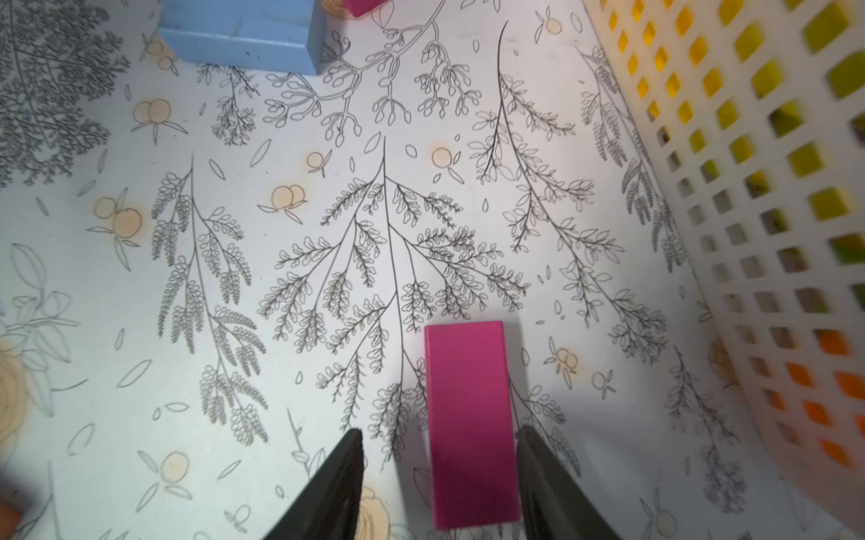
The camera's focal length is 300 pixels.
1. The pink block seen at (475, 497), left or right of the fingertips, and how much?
right: 1.2 centimeters
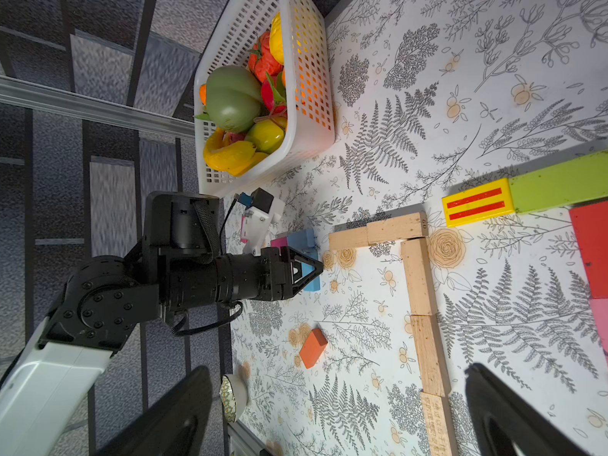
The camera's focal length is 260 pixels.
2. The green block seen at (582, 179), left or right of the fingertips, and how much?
right: 17.4 centimeters
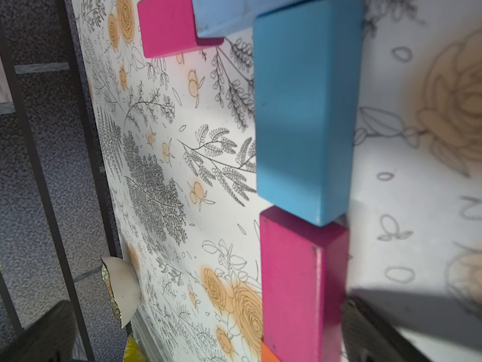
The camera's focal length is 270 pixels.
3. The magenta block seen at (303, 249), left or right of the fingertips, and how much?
right: 3.3 centimeters
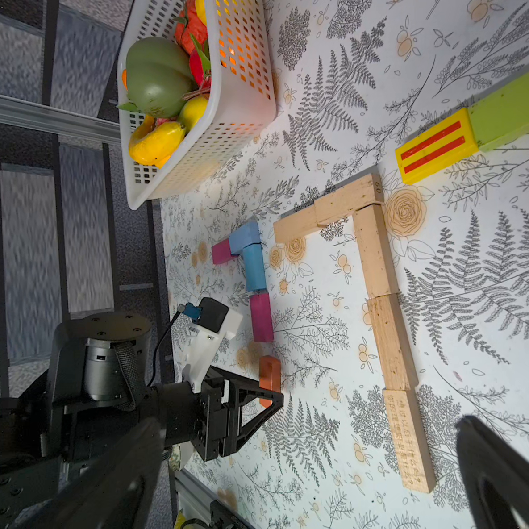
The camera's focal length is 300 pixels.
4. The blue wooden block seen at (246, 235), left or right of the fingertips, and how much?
left: 8.7 centimeters
